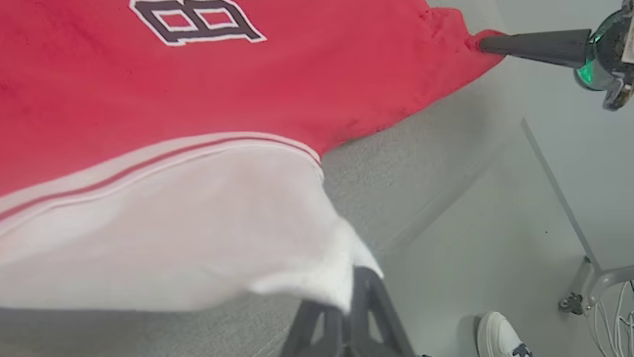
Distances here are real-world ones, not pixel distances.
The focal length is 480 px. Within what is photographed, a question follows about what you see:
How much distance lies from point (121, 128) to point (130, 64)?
3.7 centimetres

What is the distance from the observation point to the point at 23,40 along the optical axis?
0.661 feet

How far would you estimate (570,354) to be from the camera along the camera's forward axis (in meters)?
1.401

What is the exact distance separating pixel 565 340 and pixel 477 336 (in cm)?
50.2

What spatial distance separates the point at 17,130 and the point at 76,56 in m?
0.046

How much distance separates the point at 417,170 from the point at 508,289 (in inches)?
39.24

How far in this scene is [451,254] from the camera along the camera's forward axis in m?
1.129

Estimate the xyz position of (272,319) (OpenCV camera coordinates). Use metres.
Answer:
(-0.026, 0.080, 0.269)

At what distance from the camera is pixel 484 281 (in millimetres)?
1205

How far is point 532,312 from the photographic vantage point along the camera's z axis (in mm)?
1330

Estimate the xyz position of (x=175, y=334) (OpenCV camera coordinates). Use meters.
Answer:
(-0.067, 0.074, 0.225)

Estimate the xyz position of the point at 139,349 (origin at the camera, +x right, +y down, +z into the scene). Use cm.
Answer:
(-8.0, 7.7, 21.3)

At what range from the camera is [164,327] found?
8.73 inches

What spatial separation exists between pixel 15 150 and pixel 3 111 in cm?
1.6

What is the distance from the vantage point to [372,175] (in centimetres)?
38.9

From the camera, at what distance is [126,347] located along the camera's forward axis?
20.9 centimetres

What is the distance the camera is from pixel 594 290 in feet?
4.771
